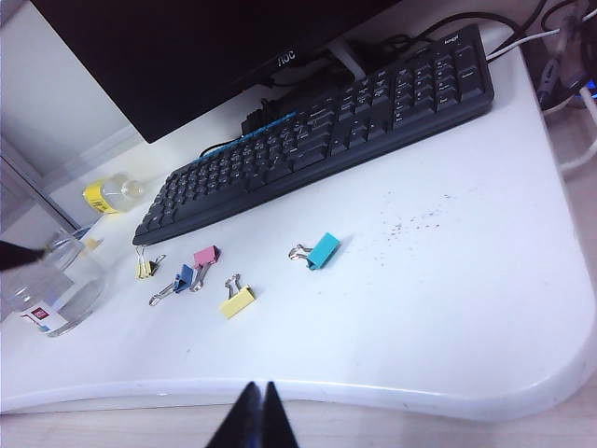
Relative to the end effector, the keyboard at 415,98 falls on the right.
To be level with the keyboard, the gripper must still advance 0.315 m.
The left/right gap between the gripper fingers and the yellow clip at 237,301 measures 0.045 m left.
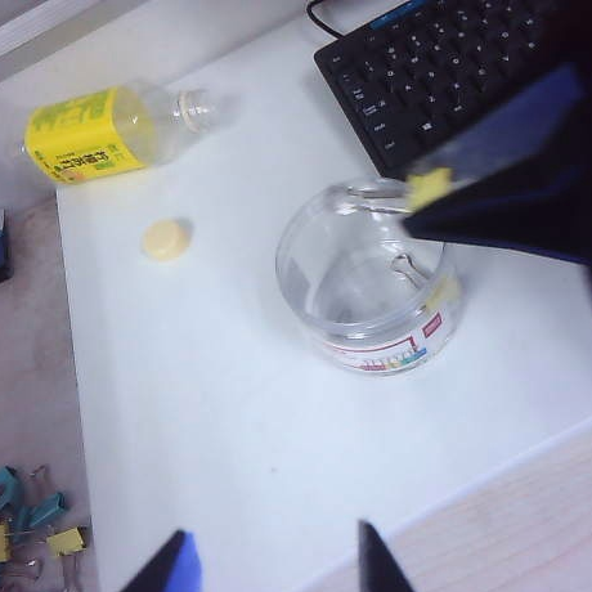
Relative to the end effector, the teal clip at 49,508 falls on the left.
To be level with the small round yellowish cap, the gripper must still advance 0.353 m.
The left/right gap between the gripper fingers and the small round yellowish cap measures 0.122 m left.
